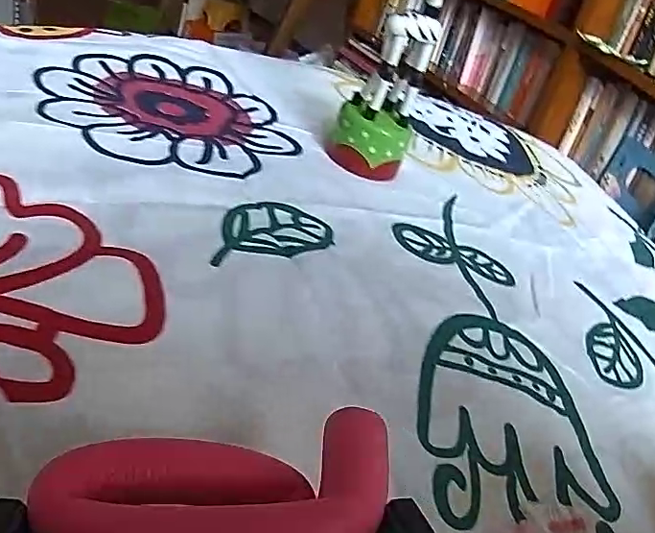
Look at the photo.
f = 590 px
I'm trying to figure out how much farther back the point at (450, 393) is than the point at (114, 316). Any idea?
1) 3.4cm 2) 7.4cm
1
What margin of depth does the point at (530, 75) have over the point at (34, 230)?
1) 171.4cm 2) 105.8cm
2
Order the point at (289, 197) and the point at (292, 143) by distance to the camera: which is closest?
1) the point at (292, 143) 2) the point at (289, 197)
2
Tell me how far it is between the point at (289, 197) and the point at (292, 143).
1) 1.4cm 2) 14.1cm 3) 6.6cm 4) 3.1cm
3
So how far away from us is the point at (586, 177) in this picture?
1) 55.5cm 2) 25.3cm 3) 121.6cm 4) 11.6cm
1
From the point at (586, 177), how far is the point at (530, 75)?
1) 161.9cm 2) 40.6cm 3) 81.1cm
3
